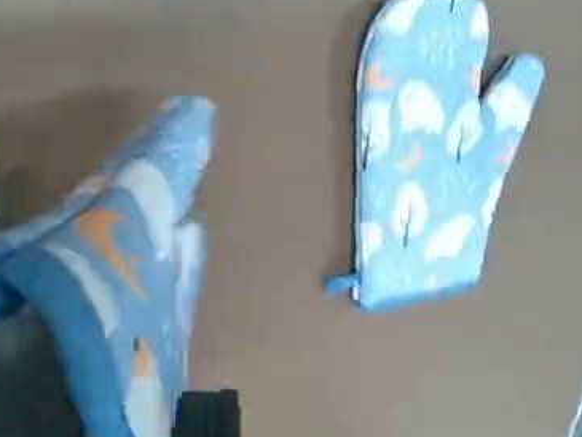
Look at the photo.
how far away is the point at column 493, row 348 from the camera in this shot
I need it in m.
Roughly 0.658 m.

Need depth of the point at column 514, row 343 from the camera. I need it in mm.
668 mm from the camera.

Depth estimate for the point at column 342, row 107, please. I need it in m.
Somewhere near 0.472 m.

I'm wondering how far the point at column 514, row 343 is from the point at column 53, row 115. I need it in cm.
I get 51.6 cm.

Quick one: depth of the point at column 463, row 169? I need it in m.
It's roughly 0.525 m from the lens.

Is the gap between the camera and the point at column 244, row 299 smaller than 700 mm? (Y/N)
Y

